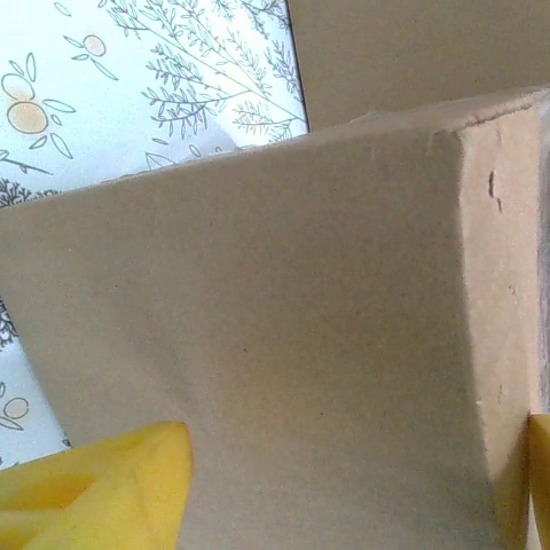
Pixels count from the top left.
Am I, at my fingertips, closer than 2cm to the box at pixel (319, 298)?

no

